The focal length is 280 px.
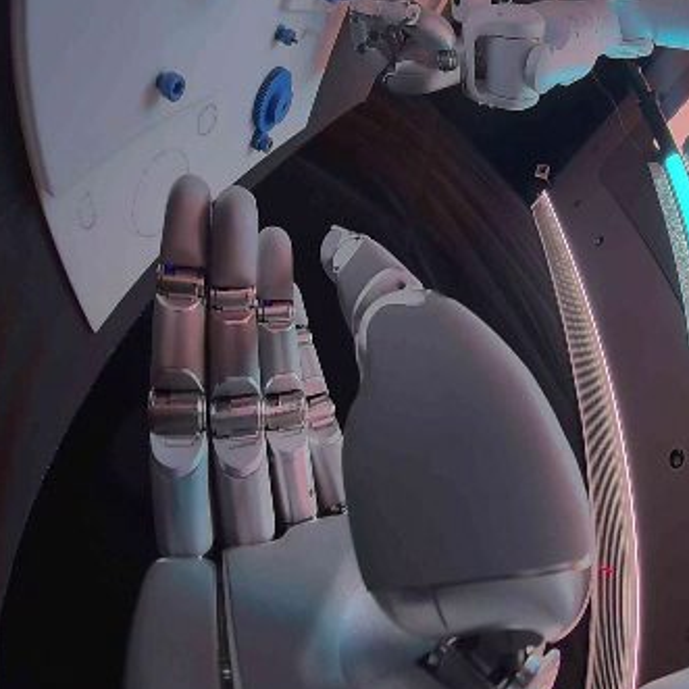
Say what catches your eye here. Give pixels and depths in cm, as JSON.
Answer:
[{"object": "gear", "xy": [271, 107], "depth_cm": 25.2}]

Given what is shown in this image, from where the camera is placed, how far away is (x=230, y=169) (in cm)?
27.2

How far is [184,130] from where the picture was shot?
0.17 m

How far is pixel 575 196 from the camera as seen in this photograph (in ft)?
7.13

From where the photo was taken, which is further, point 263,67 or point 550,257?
point 550,257

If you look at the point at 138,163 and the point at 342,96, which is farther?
the point at 342,96

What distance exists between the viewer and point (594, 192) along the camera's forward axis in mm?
1963

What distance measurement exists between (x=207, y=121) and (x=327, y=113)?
0.40 meters

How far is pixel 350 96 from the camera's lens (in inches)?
22.55

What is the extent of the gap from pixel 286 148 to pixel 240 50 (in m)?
0.25

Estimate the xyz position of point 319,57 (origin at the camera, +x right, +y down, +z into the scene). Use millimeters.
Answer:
(-39, -311, 305)

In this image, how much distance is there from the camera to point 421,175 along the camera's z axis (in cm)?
130.7

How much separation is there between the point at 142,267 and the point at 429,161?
63.96 inches

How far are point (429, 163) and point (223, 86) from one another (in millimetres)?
1538

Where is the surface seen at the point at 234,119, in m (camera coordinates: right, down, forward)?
(-0.107, -0.171, 0.226)

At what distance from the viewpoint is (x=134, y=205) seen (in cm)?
16.2

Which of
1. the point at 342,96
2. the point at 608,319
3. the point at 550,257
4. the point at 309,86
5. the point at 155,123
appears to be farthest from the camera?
the point at 550,257

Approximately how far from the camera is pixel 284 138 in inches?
14.46
